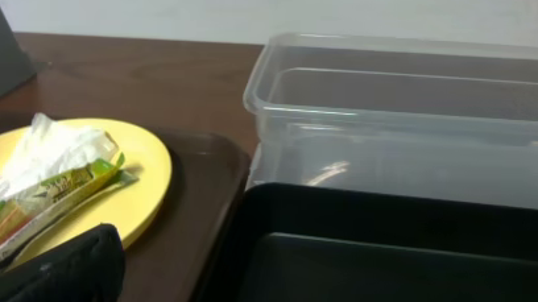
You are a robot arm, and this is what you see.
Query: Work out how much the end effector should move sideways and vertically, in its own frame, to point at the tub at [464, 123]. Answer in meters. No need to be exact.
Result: Right: 0.09 m / down: 0.06 m
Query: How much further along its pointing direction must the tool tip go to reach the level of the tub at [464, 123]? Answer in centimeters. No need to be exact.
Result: About 19 cm
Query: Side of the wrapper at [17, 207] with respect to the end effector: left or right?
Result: Left
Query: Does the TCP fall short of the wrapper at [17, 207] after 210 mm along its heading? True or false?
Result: False
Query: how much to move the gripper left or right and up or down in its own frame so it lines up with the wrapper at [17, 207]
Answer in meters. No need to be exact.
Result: Left: 0.21 m / down: 0.11 m
